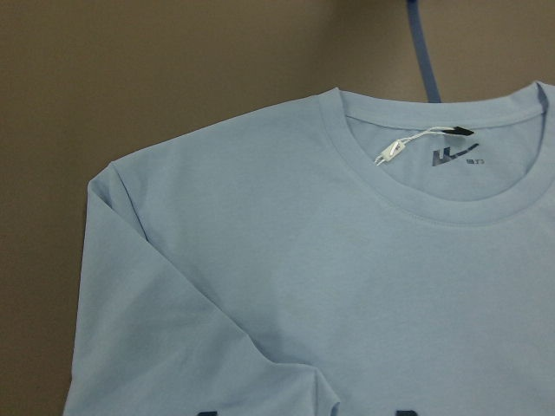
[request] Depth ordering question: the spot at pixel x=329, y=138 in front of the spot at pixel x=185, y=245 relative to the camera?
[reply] No.
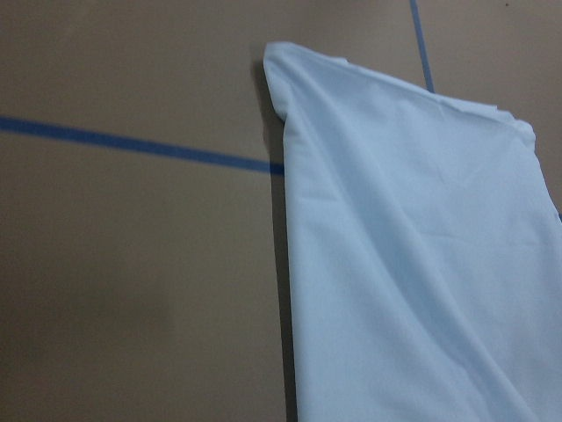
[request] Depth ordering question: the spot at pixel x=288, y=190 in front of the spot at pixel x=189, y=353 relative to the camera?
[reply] No.
